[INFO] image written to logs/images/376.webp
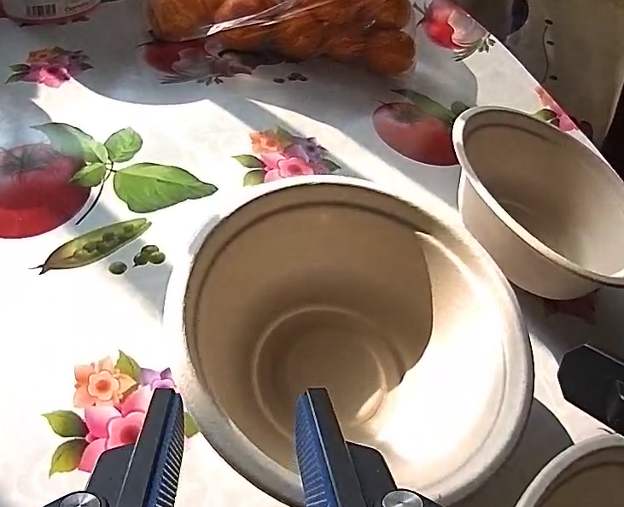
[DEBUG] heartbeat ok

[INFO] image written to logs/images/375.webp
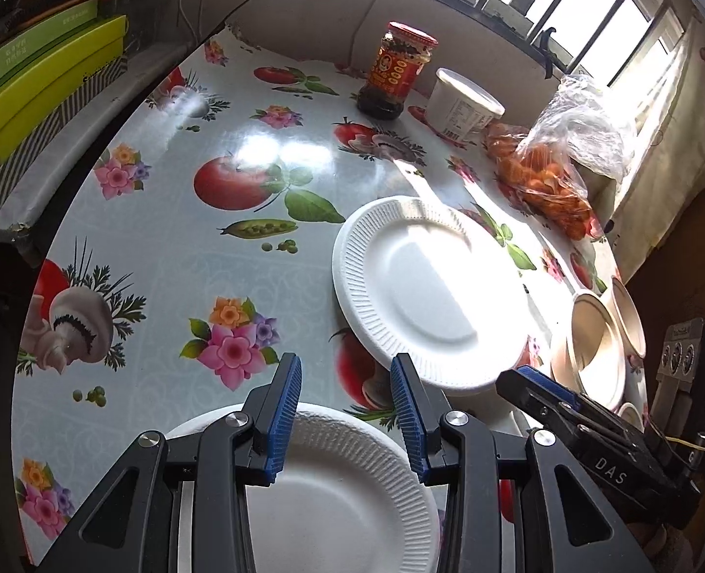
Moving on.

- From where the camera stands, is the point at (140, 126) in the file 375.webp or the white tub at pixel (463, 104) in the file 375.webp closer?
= point at (140, 126) in the file 375.webp
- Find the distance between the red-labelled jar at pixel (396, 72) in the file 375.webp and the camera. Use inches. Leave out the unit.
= 11.7
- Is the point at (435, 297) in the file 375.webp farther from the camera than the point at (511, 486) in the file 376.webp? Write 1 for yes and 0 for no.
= 1
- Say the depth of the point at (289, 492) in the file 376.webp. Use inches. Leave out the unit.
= 5.1
